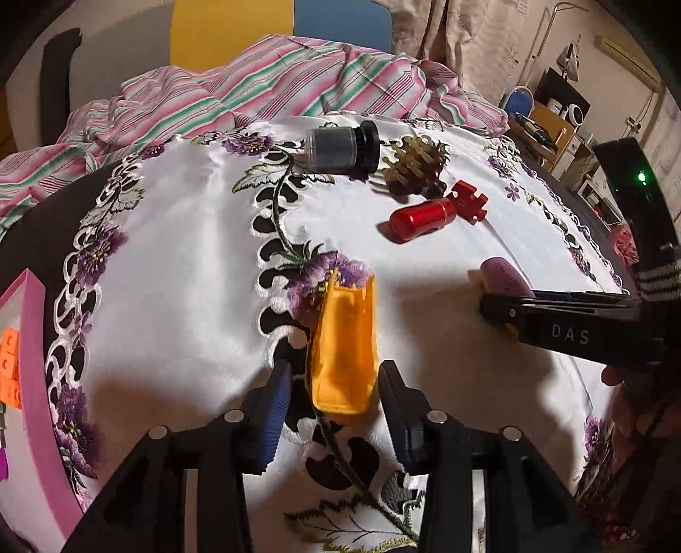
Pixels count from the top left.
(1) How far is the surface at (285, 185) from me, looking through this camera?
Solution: Approx. 21.0 centimeters.
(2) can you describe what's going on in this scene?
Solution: a gripper's two black jaws are reaching toward an orange, open-topped piece on a white cloth embroidered with purple flowers. a second black gripper on the right is by a purple object, and a few other small items are scattered further back. behind the table there's some bunched-up fabric and part of a room with a desk.
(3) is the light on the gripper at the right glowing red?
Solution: no, the small light on it is glowing green.
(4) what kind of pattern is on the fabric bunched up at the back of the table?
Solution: it has stripes in pink, white and green.
